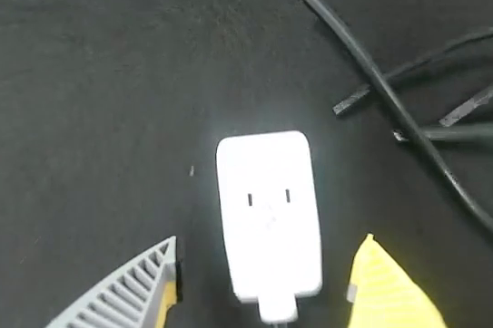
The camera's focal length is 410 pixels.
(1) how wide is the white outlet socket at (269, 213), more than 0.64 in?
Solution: Yes
